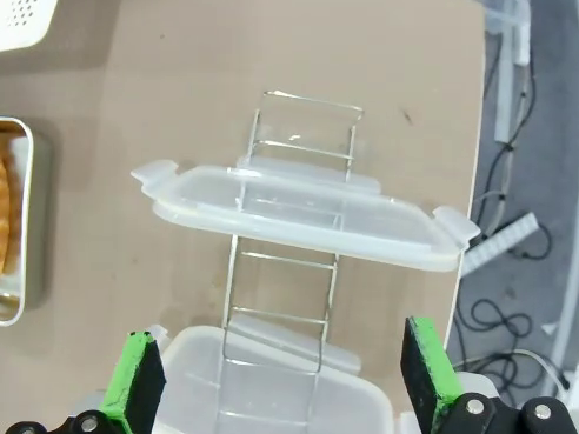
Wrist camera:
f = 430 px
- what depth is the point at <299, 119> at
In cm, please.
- 36.9 cm
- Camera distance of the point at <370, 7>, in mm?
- 366 mm
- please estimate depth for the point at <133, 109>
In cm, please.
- 36.5 cm
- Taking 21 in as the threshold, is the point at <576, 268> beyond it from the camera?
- Yes
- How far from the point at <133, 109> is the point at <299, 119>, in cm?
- 15.1 cm
